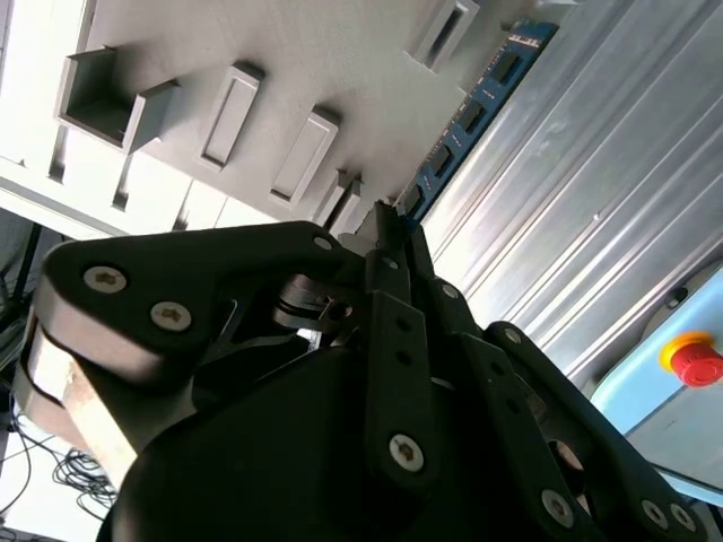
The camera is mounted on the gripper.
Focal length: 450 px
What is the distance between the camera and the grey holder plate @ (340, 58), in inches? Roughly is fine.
Approximately 9 inches
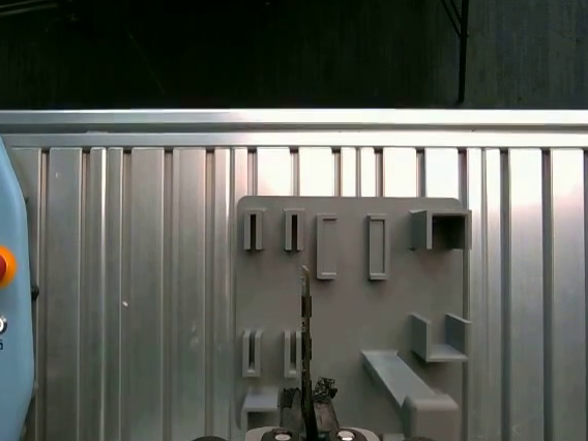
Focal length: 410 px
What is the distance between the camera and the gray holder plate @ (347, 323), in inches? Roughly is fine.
Approximately 15 inches
